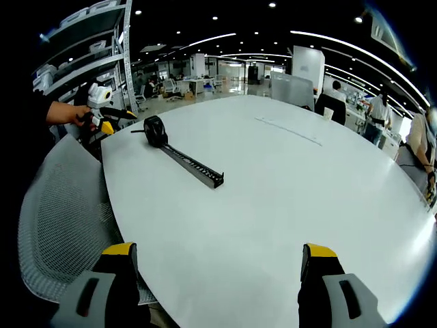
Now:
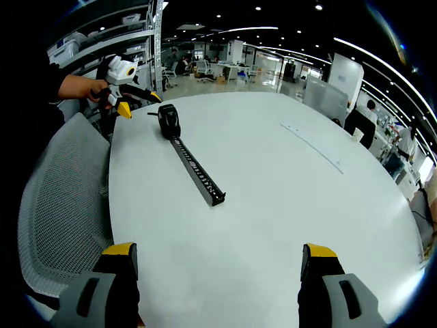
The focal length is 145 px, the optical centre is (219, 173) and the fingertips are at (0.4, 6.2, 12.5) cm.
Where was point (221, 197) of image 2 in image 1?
[220, 178]
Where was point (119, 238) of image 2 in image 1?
[129, 238]
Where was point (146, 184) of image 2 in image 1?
[146, 185]
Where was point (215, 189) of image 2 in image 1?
[213, 173]
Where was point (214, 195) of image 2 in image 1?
[214, 178]
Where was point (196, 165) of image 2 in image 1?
[190, 160]
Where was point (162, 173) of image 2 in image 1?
[159, 173]
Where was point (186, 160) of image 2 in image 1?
[180, 159]
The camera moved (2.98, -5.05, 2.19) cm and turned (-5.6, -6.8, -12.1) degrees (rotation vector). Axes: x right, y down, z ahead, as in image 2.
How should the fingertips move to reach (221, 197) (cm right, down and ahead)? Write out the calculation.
Same point in image 1: (220, 178)
Lens distortion: small
With the camera's turn undone = (220, 178) rotated by (5.6, 6.8, 12.1) degrees = (238, 166)
Shift in y = 166 - 197 = -31 px
Pixels from centre = 166 - 173 = -7 px
Depth = (focal length * move down - pixels from centre * move ahead) / shift = (145 * (-5.05) - (-7) * 2.19) / (-31) = (-732.25 - (-15.33)) / (-31) = -716.92 / (-31) = 23.1 cm
Right of the camera = (x - centre x) * depth / focal length = (221 - 219) * 23.1 / 145 = 0.3 cm
Down from the camera = (y - centre y) * depth / focal length = (197 - 173) * 23.1 / 145 = 3.8 cm
From the fingertips = (right, down, depth) - fingertips = (0.3, 3.8, 23.1) - (0.4, 6.2, 12.5) = (-0.1, -2.4, 10.6) cm
Between the fingers? no
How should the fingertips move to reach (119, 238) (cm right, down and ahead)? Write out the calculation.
Same point in image 1: (129, 238)
Lens distortion: too large to triangulate
Estimated depth ≈ 17.4 cm
Right of the camera ≈ -16.0 cm
Down from the camera ≈ 10.4 cm
From the fingertips = (right, down, depth) - fingertips = (-16.0, 10.4, 17.4) - (0.4, 6.2, 12.5) = (-16.4, 4.2, 4.9) cm
Between the fingers? no
